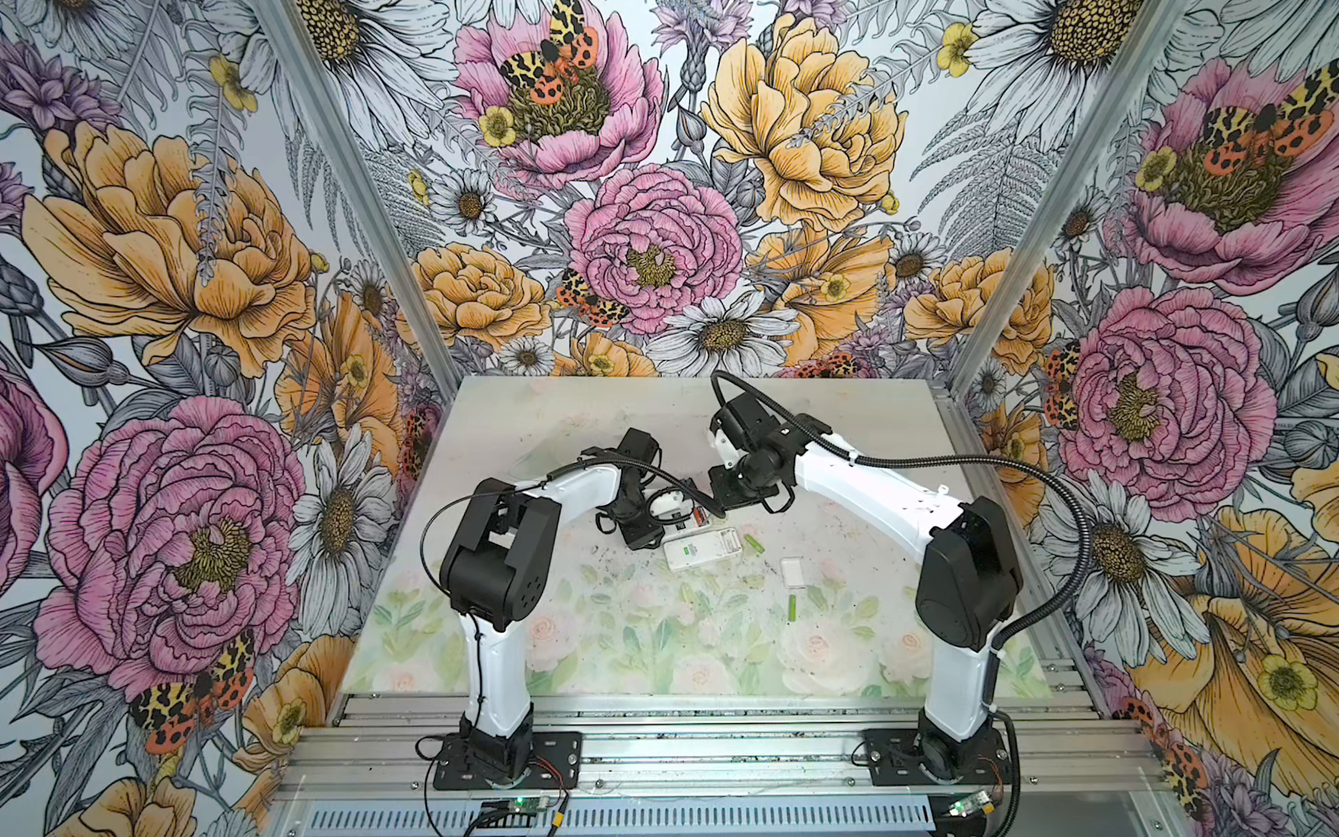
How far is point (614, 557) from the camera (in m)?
0.96
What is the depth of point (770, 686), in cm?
82.9
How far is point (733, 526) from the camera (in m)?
0.99
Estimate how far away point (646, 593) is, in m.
0.92
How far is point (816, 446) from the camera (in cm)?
60.7
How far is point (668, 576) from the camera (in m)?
0.94
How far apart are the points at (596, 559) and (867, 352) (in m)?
0.76
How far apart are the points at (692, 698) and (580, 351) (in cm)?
75.3
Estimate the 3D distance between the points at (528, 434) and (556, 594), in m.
0.38
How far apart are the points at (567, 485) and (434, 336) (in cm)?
70.5
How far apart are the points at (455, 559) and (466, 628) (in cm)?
8.3
